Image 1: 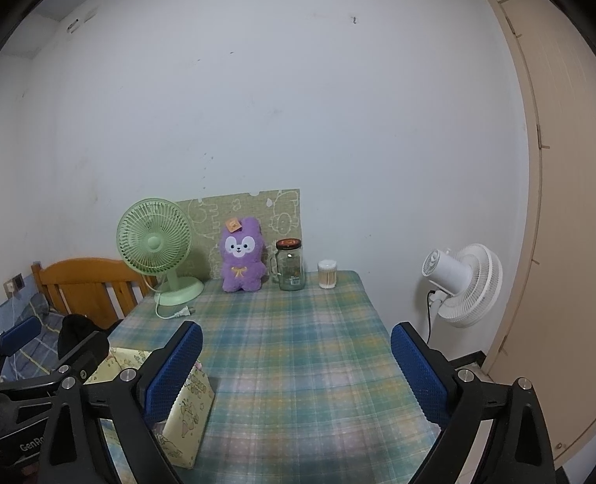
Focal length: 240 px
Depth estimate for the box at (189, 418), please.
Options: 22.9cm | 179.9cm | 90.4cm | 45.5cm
22.9cm
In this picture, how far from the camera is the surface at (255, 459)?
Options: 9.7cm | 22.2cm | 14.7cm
22.2cm
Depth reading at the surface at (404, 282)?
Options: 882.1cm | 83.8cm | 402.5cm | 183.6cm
83.8cm
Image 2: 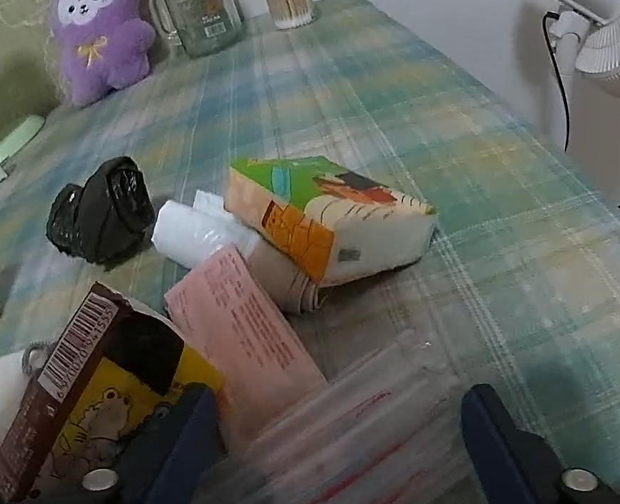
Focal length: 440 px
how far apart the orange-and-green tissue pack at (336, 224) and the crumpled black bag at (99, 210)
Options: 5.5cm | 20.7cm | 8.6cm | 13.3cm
13.3cm
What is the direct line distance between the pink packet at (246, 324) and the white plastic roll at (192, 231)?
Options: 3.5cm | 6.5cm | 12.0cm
6.5cm
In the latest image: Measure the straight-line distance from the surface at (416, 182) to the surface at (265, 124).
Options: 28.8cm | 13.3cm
13.3cm
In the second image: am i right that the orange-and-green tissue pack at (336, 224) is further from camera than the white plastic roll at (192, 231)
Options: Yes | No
No
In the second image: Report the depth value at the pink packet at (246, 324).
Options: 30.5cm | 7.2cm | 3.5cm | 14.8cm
14.8cm
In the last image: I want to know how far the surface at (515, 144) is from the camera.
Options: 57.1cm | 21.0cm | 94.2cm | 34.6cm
21.0cm
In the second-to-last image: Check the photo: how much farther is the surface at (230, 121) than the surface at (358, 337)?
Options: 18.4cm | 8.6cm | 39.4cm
18.4cm
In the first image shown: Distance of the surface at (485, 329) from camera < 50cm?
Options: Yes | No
No
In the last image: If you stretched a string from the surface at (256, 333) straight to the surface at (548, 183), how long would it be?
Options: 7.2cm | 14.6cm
14.6cm
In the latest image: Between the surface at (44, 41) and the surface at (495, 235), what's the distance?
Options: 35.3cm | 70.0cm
70.0cm
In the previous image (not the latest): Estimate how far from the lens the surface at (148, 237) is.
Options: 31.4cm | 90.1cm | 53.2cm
53.2cm
